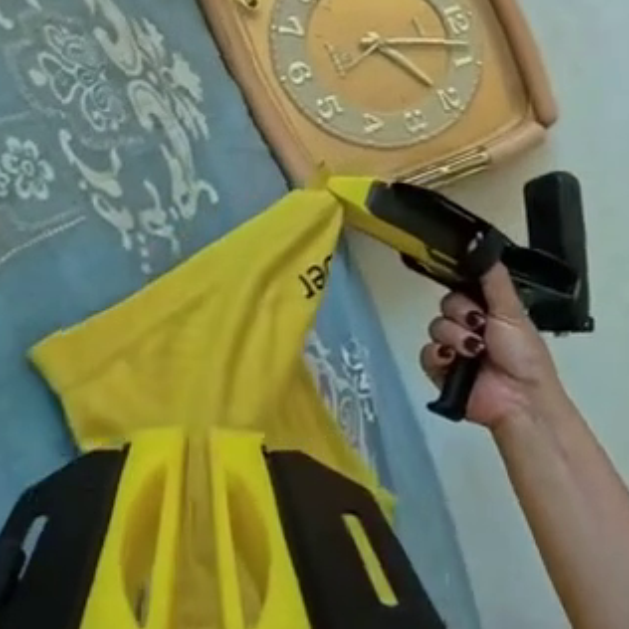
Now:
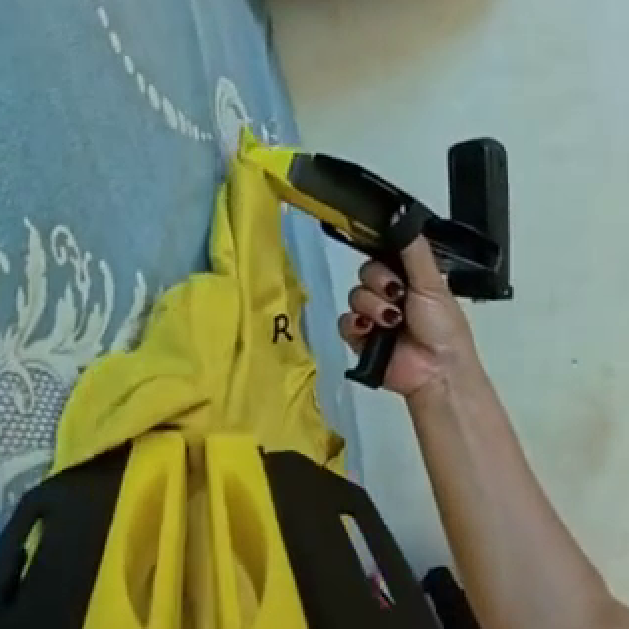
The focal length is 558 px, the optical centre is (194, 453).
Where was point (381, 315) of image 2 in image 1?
moved
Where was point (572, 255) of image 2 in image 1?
out of view
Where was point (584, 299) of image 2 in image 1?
out of view
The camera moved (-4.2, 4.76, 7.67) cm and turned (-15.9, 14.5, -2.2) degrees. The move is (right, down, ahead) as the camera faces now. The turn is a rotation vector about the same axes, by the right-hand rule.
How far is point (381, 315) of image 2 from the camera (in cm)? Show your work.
Same point in image 1: it moved, so can't triangulate
Depth by eye ≈ 32.3 cm
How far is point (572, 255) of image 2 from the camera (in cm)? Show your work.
Same point in image 1: out of view, so can't triangulate
Depth by eye ≈ 70.7 cm
